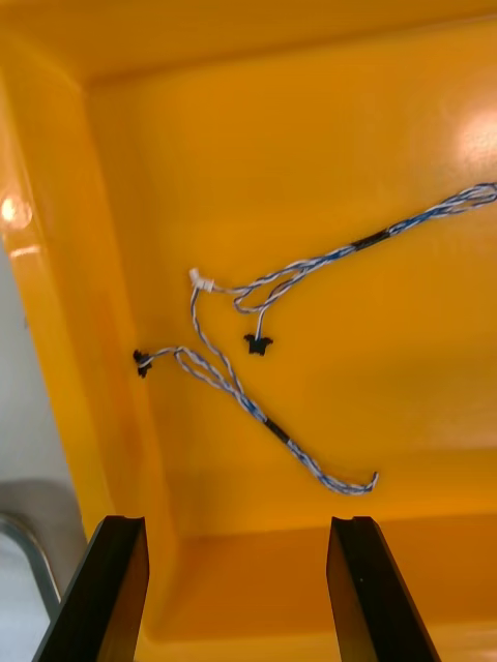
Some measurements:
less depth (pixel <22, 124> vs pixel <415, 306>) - pixel <22, 124>
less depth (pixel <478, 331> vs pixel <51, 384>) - pixel <51, 384>
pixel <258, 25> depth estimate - 17.1 cm
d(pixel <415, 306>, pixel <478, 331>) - 3.8 cm
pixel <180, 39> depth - 17.3 cm
